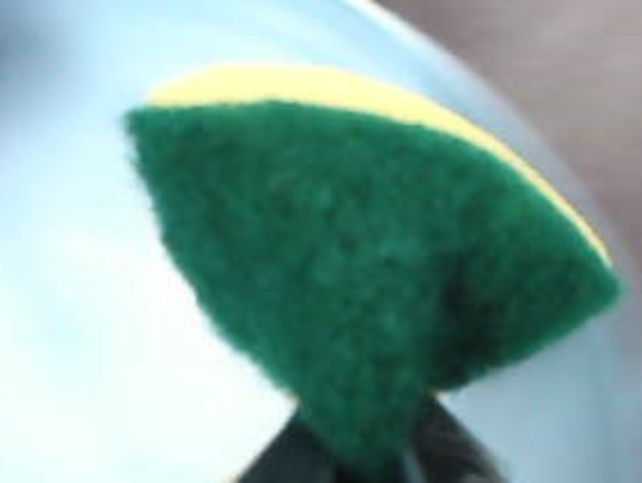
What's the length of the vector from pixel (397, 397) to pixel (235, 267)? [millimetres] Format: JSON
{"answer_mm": 23}

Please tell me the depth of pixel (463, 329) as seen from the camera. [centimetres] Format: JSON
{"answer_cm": 11.8}

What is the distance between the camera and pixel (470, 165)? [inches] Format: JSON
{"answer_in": 4.7}

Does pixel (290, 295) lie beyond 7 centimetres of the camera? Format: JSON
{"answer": true}

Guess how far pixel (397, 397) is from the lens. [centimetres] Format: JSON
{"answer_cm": 11.0}

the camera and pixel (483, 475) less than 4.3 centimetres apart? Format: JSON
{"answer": false}

